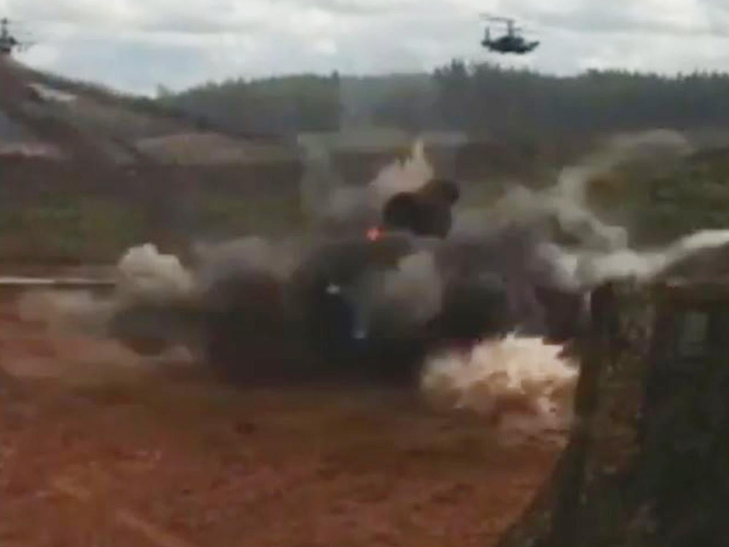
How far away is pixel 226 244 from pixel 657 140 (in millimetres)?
15060

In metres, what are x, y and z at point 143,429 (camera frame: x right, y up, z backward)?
(-2.60, -1.83, -23.32)

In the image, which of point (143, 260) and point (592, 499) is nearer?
point (592, 499)

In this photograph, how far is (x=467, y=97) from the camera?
3911 cm

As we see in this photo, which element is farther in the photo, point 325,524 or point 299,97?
point 299,97

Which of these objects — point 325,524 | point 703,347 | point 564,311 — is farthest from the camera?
point 564,311

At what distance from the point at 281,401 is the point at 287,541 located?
802 centimetres

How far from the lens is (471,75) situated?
4139 centimetres

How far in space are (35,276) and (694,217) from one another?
17287 mm

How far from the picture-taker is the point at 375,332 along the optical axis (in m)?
26.1

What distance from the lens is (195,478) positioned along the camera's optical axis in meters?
20.3

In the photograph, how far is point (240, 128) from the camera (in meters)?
37.6

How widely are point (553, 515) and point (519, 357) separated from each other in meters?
12.7

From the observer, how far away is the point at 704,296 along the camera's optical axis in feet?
39.6

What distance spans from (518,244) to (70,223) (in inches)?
1273

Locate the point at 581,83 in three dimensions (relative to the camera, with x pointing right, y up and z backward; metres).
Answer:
(6.47, 5.67, -59.31)

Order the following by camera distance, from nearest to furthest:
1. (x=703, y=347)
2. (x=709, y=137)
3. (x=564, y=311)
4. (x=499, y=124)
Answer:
1. (x=703, y=347)
2. (x=564, y=311)
3. (x=499, y=124)
4. (x=709, y=137)

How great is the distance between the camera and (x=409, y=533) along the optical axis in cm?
1758

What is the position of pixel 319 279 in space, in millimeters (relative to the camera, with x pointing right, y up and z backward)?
(-598, -84, -26504)

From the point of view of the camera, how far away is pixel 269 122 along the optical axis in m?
44.0

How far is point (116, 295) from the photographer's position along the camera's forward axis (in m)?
32.1

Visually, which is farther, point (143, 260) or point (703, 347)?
point (143, 260)

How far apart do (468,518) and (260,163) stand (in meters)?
23.2
